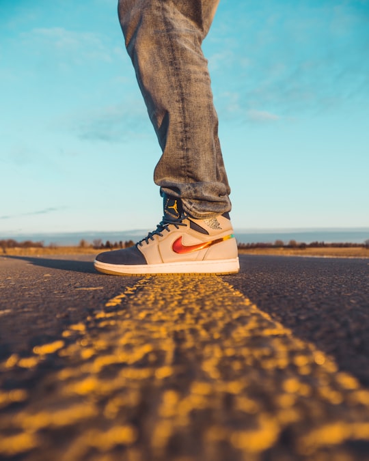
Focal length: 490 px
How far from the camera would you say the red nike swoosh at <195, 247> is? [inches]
Roughly 40.5 in.
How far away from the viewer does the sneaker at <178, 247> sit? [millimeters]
Approximately 1021 mm.
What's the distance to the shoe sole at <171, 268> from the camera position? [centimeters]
Depth: 101.9 cm.
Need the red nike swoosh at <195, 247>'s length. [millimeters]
130 mm or so.
